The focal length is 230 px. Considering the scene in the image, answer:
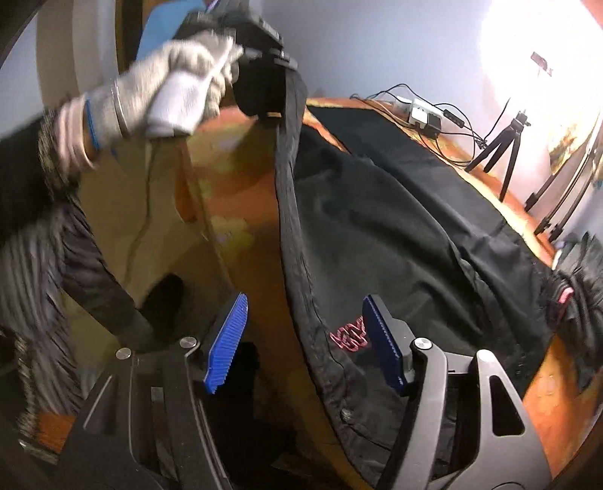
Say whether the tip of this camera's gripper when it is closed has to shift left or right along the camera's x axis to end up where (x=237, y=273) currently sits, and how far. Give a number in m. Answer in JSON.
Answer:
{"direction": "left", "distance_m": 0.060}

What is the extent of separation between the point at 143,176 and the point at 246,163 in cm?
85.1

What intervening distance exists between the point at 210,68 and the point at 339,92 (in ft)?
2.884

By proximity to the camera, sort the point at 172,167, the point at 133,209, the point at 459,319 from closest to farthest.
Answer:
1. the point at 459,319
2. the point at 133,209
3. the point at 172,167

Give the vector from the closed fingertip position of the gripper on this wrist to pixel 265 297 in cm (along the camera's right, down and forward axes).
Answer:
(-3.3, 1.5, 6.3)

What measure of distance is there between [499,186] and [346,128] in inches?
16.37

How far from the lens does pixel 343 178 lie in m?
0.291

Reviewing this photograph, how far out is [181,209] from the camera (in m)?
0.660

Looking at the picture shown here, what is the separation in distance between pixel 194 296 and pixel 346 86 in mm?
943

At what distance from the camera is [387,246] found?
23.4 centimetres

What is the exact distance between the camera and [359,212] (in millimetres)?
258

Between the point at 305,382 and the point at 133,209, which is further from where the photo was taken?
the point at 133,209

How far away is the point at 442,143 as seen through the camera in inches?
19.77

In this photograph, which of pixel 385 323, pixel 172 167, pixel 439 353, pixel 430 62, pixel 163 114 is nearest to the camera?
pixel 439 353

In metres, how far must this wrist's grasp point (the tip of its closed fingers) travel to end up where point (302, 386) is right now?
0.079

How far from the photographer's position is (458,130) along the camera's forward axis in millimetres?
480

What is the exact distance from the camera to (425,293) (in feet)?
0.663

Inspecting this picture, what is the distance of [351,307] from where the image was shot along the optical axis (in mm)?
188

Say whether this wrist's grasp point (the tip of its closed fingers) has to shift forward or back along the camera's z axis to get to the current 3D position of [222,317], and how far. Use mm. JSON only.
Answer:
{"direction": "back", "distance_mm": 39}

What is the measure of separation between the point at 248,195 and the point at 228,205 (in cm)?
2.7

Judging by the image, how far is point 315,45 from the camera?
84.8 cm

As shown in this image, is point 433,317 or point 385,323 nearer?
point 385,323

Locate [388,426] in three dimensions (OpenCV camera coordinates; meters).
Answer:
(0.066, 0.145, 0.124)

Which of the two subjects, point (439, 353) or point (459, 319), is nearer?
point (439, 353)

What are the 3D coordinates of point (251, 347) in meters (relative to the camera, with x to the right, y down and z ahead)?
(-0.040, 0.087, 0.166)

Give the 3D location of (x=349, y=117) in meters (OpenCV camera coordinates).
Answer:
(0.109, -0.278, 0.484)

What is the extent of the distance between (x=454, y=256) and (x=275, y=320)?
194mm
